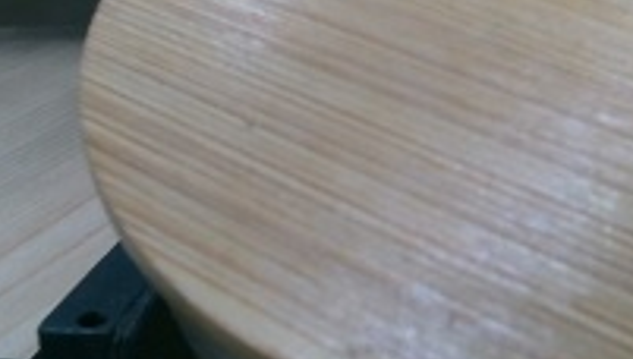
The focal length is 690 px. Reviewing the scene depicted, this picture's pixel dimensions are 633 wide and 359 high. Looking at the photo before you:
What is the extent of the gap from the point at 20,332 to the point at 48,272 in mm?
15

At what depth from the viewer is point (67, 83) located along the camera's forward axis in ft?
0.677

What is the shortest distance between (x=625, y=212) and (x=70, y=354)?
0.177 feet

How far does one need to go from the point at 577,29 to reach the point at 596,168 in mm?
16

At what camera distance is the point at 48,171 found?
183 mm

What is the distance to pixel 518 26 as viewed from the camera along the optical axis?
64 millimetres

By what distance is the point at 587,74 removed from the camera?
0.059 m

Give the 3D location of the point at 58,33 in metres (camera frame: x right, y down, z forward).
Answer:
(-0.080, -0.046, 0.224)

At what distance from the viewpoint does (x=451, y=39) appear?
0.063 meters

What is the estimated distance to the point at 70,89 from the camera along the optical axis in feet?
0.669

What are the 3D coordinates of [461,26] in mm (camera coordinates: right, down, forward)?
(14, -14, 64)

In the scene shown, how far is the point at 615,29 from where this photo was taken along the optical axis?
6.2 centimetres

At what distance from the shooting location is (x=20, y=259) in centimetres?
16.4

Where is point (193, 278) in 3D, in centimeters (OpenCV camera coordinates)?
(-0.9, 0.7, 5.1)

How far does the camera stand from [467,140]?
5.6 centimetres
